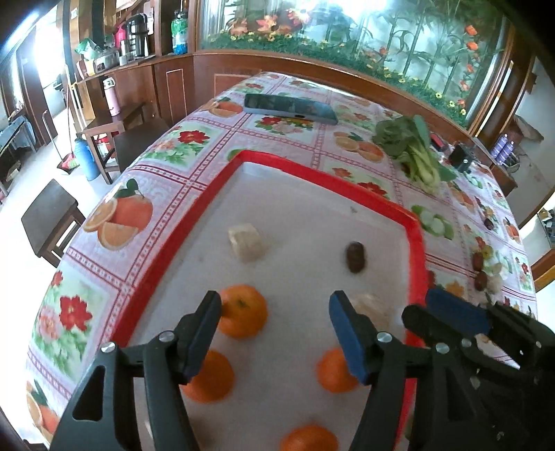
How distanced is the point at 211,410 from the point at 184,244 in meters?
0.126

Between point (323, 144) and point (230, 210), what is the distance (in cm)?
17.8

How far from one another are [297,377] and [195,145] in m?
0.265

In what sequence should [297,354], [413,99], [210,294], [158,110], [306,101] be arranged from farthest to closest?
[158,110]
[413,99]
[306,101]
[297,354]
[210,294]

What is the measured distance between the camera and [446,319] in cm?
8.4

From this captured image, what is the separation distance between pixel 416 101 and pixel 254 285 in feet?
4.289

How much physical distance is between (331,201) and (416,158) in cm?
19.1

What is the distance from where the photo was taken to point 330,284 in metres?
0.166

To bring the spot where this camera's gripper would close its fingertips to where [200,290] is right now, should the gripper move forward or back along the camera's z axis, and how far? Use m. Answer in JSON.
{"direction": "forward", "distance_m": 0.019}

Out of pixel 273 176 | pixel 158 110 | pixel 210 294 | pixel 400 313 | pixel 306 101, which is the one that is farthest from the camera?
pixel 158 110

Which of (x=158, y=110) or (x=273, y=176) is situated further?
(x=158, y=110)

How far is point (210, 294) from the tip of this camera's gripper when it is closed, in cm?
4.1

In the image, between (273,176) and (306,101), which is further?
(306,101)

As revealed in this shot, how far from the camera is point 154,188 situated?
189 millimetres

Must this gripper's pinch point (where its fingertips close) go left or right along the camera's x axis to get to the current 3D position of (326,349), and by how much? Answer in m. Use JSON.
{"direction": "right", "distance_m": 0.038}

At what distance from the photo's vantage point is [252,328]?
0.396 feet

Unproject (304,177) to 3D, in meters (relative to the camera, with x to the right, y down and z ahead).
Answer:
(0.030, -0.061, 0.204)

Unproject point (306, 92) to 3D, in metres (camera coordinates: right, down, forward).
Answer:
(0.072, -0.326, 0.390)

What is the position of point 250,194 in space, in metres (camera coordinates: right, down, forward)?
(-0.023, -0.044, 0.205)

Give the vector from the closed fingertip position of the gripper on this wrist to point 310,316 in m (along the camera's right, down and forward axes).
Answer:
(0.027, 0.023, 0.020)

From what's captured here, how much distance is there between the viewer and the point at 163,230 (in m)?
0.170

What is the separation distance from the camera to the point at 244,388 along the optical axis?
11.6cm

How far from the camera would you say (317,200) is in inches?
8.37

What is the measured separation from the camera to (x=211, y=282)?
15.4 centimetres

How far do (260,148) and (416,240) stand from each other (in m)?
0.210

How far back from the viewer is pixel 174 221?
0.580 feet

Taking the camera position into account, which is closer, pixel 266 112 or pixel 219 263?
pixel 219 263
